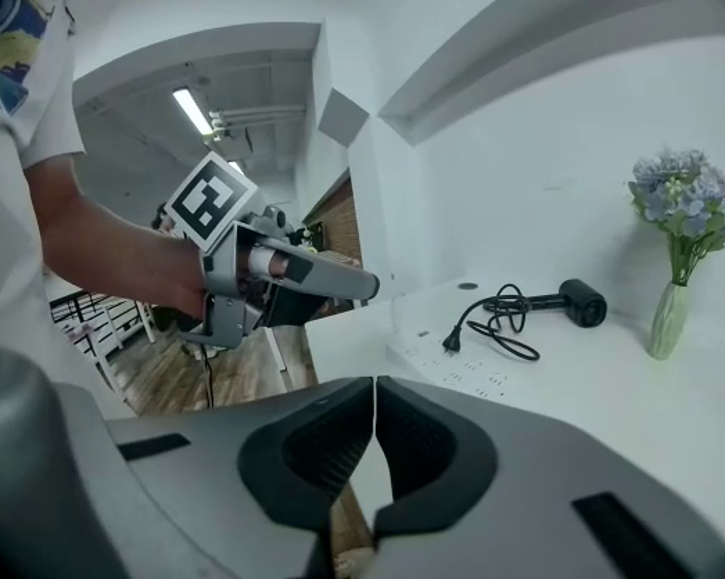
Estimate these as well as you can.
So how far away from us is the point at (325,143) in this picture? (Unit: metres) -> 1.819m.
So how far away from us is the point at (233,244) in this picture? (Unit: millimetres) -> 147mm.
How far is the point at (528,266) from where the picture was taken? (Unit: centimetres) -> 49.5cm.
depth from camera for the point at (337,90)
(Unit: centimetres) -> 69.8cm.
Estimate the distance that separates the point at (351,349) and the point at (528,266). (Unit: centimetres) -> 53.5cm.
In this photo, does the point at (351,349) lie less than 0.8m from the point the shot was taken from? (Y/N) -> Y.
